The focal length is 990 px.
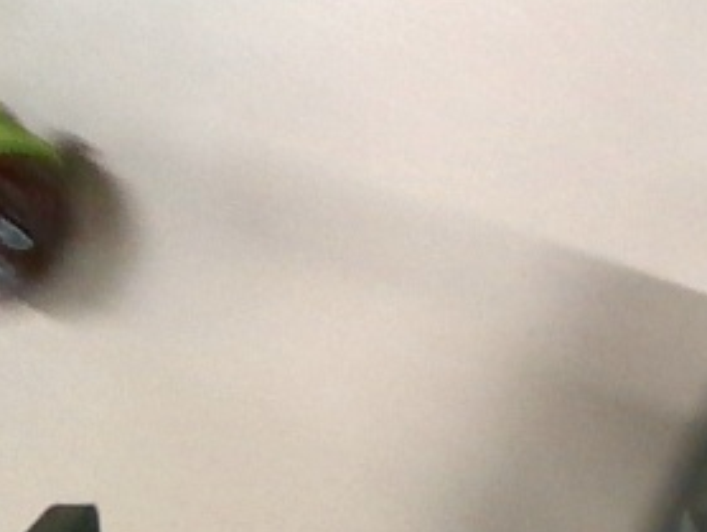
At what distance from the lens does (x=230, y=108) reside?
34.2 centimetres

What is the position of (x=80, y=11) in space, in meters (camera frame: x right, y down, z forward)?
(-0.095, -0.090, 0.351)

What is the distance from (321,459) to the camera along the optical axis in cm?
36.0

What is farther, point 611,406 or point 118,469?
point 118,469

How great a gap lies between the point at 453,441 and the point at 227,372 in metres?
0.09

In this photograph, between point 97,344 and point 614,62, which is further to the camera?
point 97,344

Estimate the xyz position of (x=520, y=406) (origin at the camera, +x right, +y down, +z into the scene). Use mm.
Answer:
(57, 47, 336)

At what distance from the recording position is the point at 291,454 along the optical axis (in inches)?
14.30

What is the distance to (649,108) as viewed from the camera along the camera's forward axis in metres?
0.30

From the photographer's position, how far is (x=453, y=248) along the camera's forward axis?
1.084 feet

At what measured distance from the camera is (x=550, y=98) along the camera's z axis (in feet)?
1.02

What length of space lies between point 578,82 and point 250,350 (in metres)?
0.15

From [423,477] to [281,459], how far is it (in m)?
0.05

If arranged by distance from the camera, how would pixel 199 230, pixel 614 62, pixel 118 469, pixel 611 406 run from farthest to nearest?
pixel 118 469
pixel 199 230
pixel 611 406
pixel 614 62

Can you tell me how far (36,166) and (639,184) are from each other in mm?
199

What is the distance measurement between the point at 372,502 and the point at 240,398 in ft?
0.20

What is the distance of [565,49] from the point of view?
1.004 ft

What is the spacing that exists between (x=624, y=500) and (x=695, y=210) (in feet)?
0.34

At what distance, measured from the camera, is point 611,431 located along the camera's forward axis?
329 millimetres

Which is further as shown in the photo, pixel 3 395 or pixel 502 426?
pixel 3 395

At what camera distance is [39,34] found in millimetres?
357

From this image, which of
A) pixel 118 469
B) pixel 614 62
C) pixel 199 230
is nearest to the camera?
pixel 614 62

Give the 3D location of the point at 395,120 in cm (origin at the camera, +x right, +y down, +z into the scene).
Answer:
(1.4, -4.9, 32.7)
